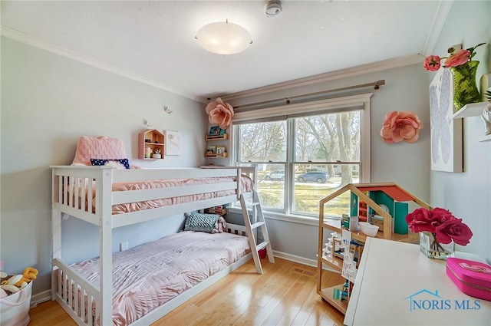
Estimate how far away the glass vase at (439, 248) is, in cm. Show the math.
Edges: (418, 238), (454, 253)
Real size ≈ 17.3 cm
Apparent size = √((454 − 418)² + (253 − 238)²) = 39 px
Focal length ≈ 210 px
Depth = focal length × real size ÷ apparent size = 210 × 17.3 ÷ 39 = 93.2 cm
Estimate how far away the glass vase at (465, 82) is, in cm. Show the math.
Edges: (478, 60), (455, 111)
Real size ≈ 26.4 cm
Apparent size = √((478 − 455)² + (111 − 60)²) = 56 px
Depth = focal length × real size ÷ apparent size = 210 × 26.4 ÷ 56 = 99.0 cm
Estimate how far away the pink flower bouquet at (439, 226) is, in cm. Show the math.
Edges: (408, 213), (470, 241)
Real size ≈ 29.9 cm
Apparent size = √((470 − 408)² + (241 − 213)²) = 68 px
Depth = focal length × real size ÷ apparent size = 210 × 29.9 ÷ 68 = 92.3 cm
